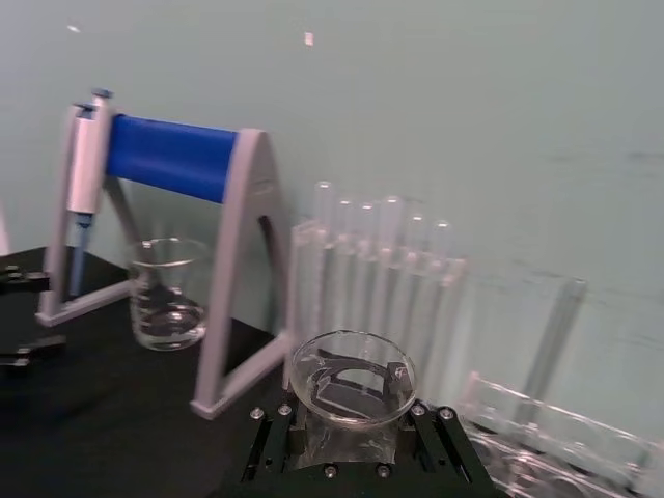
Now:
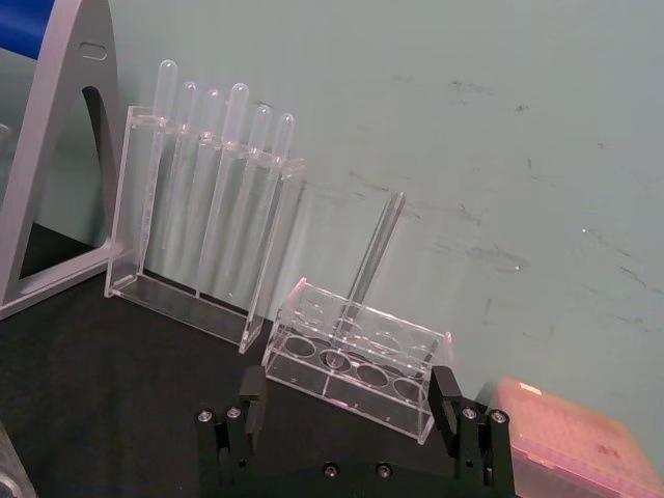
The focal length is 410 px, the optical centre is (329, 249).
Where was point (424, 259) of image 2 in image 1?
[620, 353]
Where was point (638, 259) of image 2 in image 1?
out of view
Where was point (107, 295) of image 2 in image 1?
[285, 387]
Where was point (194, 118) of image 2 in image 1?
[351, 229]
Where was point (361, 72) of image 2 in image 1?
[516, 158]
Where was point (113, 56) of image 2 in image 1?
[277, 184]
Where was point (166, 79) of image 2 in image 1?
[323, 198]
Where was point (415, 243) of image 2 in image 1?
[605, 334]
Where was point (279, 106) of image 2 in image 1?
[431, 202]
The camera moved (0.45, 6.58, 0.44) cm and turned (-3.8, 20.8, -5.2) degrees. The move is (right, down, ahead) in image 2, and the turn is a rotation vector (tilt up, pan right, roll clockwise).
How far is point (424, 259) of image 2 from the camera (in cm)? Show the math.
Match in image 1: (620, 353)
Lens distortion: small
Corrected for the turn = (620, 353) rotated by (3.8, -20.8, 5.2) degrees = (426, 326)
Disparity in y = 326 - 259 = 67 px
Pixels from centre = 326 - 249 = 77 px
Depth = (focal length * move down - pixels from centre * move ahead) / disparity = (410 * 6.58 - 77 * 0.44) / 67 = (2697.8 - 33.88) / 67 = 2663.92 / 67 = 39.8 cm
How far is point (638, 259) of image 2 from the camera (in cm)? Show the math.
Match in image 1: out of view, so can't triangulate
Estimated depth: about 34.8 cm
